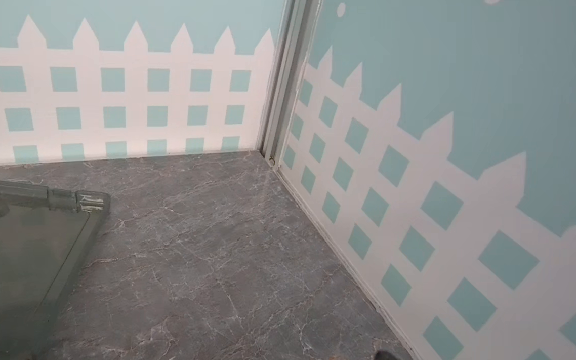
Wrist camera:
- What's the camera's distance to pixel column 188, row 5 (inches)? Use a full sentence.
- The distance between the lens and pixel column 188, row 5 is 16.1in.
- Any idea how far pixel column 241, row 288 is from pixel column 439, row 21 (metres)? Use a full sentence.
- In the real scene, pixel column 241, row 288 and pixel column 439, row 21 are separated by 0.276m, point to point.
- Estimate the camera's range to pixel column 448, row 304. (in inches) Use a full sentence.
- The distance from the camera to pixel column 448, row 304 is 13.5in.
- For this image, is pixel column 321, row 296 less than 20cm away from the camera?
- no
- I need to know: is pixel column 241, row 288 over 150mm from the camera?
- yes
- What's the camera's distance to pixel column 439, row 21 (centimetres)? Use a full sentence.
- Pixel column 439, row 21 is at a depth of 32.8cm.
